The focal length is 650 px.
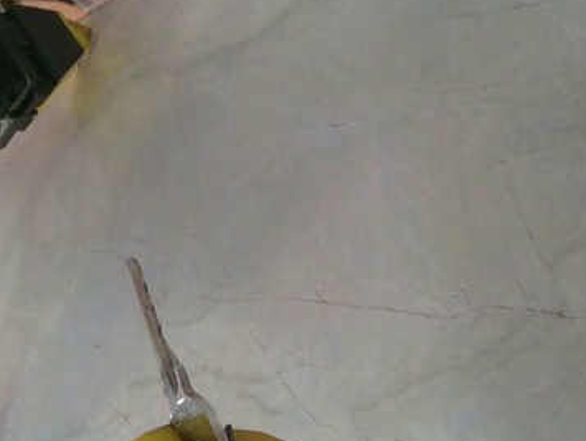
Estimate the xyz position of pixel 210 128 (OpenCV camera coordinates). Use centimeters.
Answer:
(-4.6, -5.2, 36.0)

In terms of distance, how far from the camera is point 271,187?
32.1 centimetres

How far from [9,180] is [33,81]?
174 mm

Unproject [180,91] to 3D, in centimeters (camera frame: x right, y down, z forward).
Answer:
(-6.8, -7.7, 38.6)

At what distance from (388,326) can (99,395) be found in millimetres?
200

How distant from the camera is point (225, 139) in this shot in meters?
0.35

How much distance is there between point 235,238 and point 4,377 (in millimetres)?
250

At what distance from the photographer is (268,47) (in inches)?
13.52

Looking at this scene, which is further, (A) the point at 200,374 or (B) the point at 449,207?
(A) the point at 200,374

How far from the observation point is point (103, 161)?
42.9 cm

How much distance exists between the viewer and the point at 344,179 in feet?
0.96

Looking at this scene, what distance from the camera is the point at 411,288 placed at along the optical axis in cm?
26.0

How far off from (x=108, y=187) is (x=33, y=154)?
0.12 meters

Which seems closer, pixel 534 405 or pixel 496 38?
pixel 534 405

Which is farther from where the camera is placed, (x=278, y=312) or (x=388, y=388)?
(x=278, y=312)

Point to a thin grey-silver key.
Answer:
(160, 342)

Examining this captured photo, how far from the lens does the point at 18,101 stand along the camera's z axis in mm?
388

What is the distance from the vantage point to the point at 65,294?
42.5 centimetres
